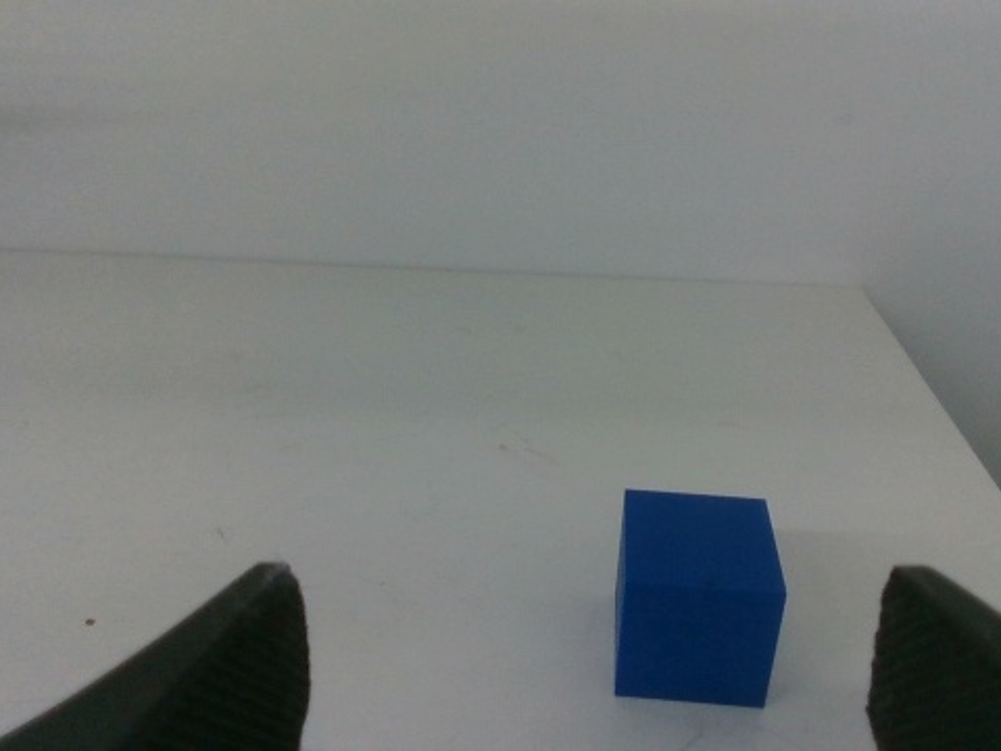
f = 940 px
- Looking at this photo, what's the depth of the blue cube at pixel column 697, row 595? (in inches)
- 11.3 inches
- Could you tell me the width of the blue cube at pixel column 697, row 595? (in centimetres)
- 5.1 centimetres
